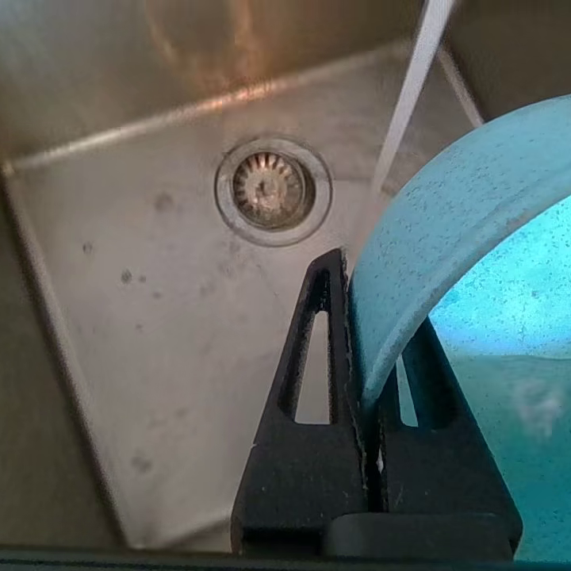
Prompt: The strainer drain near 271,173: how wide?
Response: The width of the strainer drain near 271,173 is 11.5 cm.

Prompt: Need depth of the strainer drain near 271,173 from the camera.
Response: The range from the camera to the strainer drain near 271,173 is 52.3 cm.

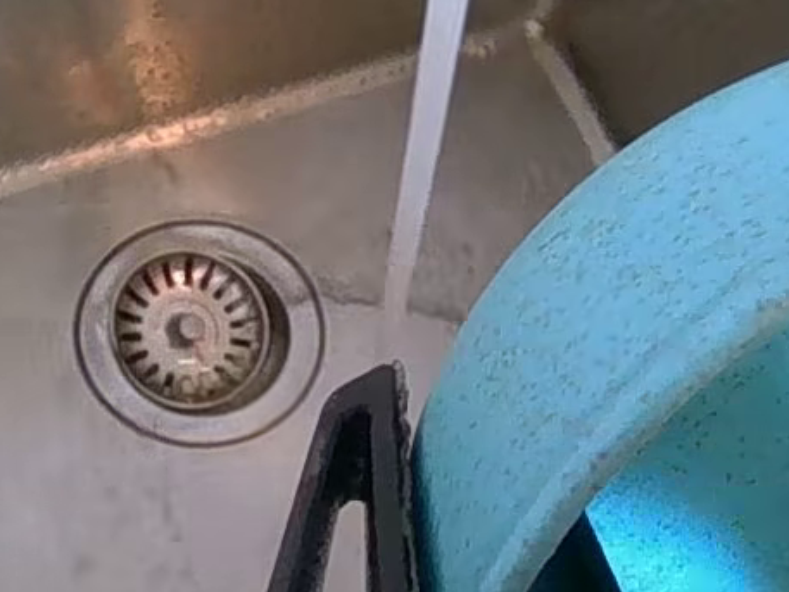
Prompt: Need depth of the strainer drain near 199,330 from the camera.
Response: The range from the camera to the strainer drain near 199,330 is 53.7 cm.

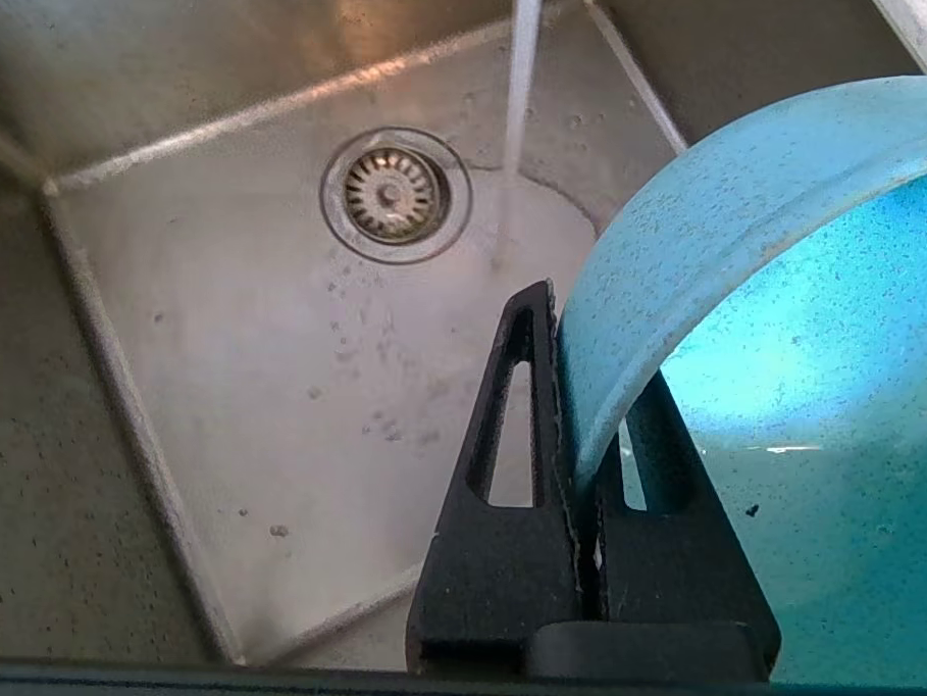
Prompt: Need depth of the strainer drain near 395,187 from the camera.
Response: The range from the camera to the strainer drain near 395,187 is 52.6 cm.

